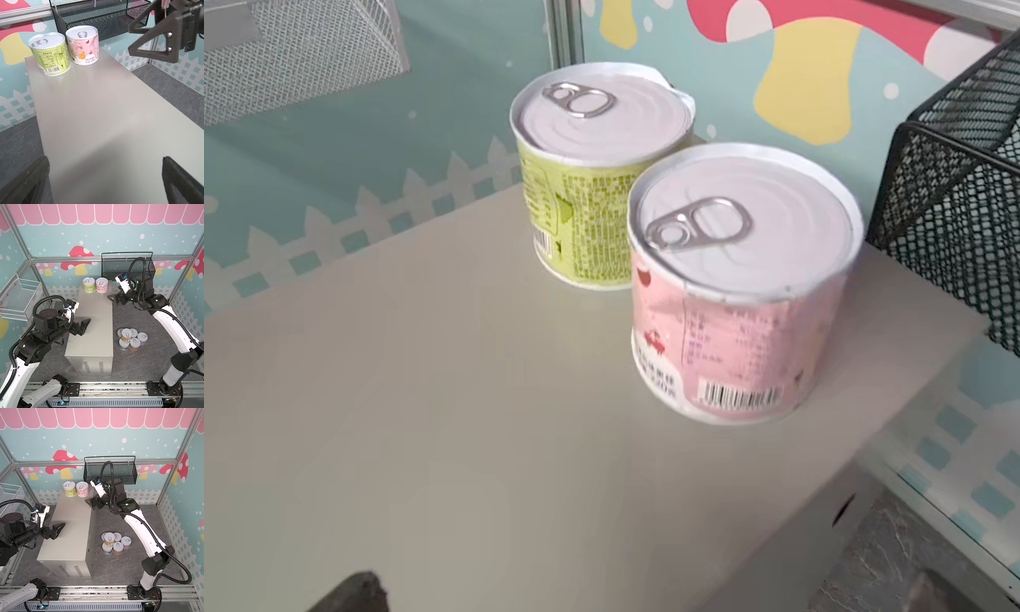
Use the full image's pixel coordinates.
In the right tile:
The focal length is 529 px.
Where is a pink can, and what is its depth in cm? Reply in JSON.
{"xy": [743, 282], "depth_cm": 15.2}
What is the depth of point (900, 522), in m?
0.52
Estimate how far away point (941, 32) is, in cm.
37.1
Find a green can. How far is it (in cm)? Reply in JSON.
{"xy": [595, 176], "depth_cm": 19.4}
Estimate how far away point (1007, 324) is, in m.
0.24
